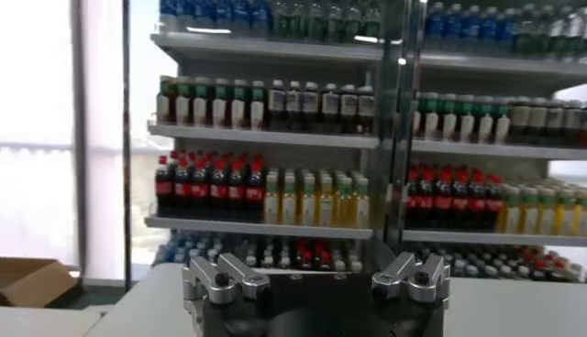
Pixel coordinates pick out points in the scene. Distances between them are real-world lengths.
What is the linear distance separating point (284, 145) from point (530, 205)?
1.076m

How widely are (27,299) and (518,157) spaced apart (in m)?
2.642

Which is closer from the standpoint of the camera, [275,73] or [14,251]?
[275,73]

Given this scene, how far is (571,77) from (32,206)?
291.6 cm

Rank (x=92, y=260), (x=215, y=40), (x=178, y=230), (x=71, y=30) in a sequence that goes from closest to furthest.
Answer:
(x=215, y=40) < (x=178, y=230) < (x=71, y=30) < (x=92, y=260)

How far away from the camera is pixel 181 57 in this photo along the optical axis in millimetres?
1385

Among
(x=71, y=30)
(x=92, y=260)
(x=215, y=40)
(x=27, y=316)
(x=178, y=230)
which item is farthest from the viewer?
(x=92, y=260)

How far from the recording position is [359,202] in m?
1.202

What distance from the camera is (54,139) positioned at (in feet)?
5.855

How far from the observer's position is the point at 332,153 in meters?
1.489

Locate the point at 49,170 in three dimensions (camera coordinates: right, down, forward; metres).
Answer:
(-1.472, -0.015, 1.810)

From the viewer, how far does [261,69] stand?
1.424m

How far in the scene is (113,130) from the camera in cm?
175.6

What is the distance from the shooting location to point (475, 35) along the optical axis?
116.4 centimetres

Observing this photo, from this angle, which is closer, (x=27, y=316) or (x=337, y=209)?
(x=27, y=316)

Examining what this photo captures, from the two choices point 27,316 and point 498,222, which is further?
point 498,222

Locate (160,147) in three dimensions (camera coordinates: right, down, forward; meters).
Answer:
(-0.730, -0.139, 1.647)

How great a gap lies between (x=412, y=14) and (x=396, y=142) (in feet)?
1.433

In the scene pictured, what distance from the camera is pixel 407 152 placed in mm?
1065

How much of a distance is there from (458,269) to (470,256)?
0.181 m

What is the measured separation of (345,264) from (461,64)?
93.3cm

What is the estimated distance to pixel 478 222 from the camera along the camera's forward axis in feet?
4.075

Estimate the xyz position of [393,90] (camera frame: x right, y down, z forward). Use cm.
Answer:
(35.5, -29.4, 106.7)
